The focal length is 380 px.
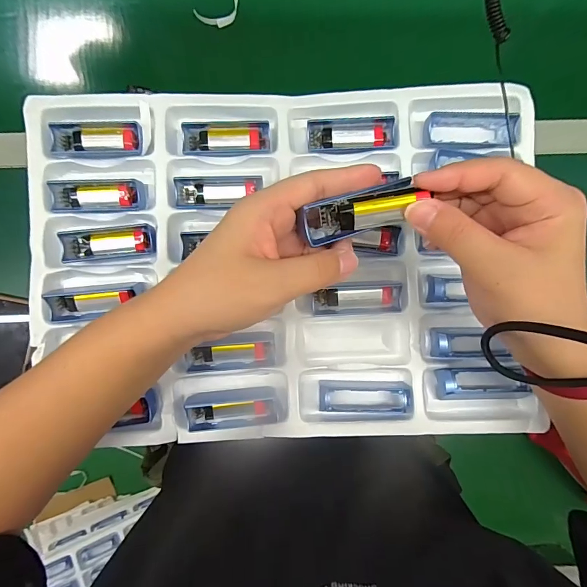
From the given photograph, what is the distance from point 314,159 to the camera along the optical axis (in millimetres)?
352

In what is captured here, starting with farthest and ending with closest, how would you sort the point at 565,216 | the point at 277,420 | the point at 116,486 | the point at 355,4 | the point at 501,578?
the point at 116,486
the point at 355,4
the point at 277,420
the point at 501,578
the point at 565,216

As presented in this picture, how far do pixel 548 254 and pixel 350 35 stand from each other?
1.748ft

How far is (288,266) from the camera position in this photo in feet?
0.717

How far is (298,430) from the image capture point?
1.068 ft

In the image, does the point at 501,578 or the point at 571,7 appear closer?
the point at 501,578

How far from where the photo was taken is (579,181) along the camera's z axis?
18.88 inches

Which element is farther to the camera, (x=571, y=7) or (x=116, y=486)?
(x=116, y=486)

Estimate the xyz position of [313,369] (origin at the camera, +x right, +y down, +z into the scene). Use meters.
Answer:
(0.018, 0.067, 0.336)

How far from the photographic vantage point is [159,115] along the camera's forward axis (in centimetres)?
34.2

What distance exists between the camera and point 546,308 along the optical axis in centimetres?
21.3

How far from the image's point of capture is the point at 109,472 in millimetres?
1186

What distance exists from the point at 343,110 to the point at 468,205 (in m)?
0.172

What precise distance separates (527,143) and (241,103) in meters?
0.265

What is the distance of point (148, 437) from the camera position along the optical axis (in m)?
0.325

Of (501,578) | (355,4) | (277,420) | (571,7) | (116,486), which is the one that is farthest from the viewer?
(116,486)

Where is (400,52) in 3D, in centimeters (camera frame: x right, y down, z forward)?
(16.6, -37.3, 58.8)

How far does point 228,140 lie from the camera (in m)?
0.349

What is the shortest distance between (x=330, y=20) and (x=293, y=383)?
1.804ft

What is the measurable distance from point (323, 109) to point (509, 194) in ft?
0.682

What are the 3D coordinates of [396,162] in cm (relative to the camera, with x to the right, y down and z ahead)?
(9.6, -12.1, 35.1)

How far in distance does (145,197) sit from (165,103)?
0.286ft

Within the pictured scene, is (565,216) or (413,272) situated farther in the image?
(413,272)
